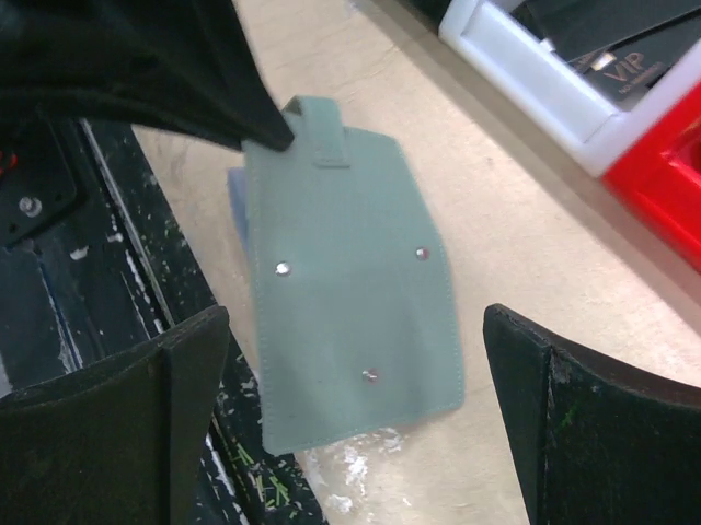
Prompt: Distance of pixel 539,493 from the lens? Answer in a sentence.
Response: From where the picture was taken, pixel 539,493 is about 10.4 cm away.

Prompt: I'd like the distance from the camera to pixel 435,293. Answer in a sentence.
Response: The image puts pixel 435,293 at a depth of 22.5 cm.

Prompt: From where the camera stands, is pixel 461,109 or pixel 382,420 closer? Answer in a sentence.
Response: Between pixel 461,109 and pixel 382,420, the lens is nearest to pixel 382,420.

Prompt: Measure pixel 461,109 to pixel 382,420, straight line. Answer in a sentence.
Response: The real-world distance between pixel 461,109 and pixel 382,420 is approximately 18.6 cm.

Prompt: please estimate depth for pixel 673,231
Answer in a sentence.
Response: Measured from the camera, pixel 673,231 is 19.2 cm away.

Prompt: Say the depth of pixel 298,462. Answer in a sentence.
Response: The image puts pixel 298,462 at a depth of 23.7 cm.

Prompt: i need the depth for pixel 6,220
Answer in a sentence.
Response: From the viewpoint of this photo, pixel 6,220 is 30.8 cm away.

